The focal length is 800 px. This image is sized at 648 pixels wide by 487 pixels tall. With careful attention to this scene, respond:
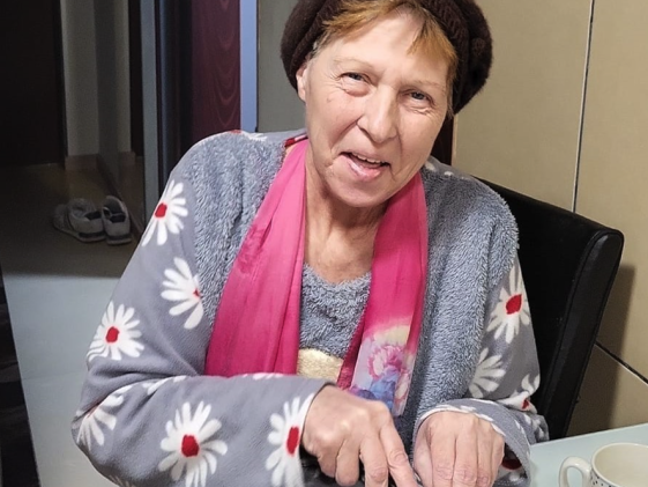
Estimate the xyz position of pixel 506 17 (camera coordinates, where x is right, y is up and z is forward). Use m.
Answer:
(0.31, 0.38, 1.35)

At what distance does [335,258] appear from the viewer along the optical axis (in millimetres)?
1038

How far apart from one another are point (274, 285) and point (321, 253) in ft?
0.31

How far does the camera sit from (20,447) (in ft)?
6.87

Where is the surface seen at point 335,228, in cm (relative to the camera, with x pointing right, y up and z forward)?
(2, 2, 104)

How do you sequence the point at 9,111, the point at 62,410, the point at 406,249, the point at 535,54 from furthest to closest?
the point at 9,111 → the point at 62,410 → the point at 535,54 → the point at 406,249

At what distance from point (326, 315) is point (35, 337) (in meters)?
1.92

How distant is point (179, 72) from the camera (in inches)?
116

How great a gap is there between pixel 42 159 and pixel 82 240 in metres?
1.06

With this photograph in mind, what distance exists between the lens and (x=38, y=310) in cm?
283

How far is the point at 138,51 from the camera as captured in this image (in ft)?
10.4

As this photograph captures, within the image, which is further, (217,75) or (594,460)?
(217,75)

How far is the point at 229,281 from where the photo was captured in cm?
97

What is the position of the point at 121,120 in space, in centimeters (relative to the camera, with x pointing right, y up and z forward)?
(-94, 57, 375)

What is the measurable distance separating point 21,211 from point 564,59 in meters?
3.09

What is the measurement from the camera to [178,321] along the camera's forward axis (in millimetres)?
939

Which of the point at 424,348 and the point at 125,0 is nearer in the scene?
the point at 424,348

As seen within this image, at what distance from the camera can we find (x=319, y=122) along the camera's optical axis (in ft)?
3.05

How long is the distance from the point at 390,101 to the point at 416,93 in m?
0.04

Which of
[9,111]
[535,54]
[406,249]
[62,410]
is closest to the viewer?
[406,249]

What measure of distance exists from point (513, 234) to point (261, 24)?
1.84 meters

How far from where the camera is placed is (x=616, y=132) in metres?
1.07

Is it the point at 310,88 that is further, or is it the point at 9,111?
the point at 9,111
